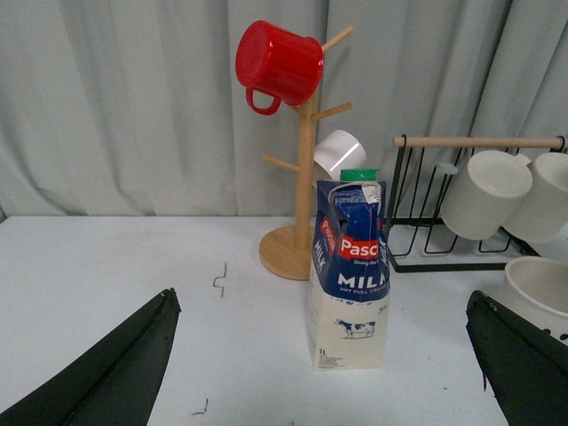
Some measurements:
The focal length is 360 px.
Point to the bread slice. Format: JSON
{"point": null}
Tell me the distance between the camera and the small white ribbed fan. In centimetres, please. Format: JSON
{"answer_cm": null}
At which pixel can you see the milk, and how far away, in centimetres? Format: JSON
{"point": [351, 271], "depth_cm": 27.9}
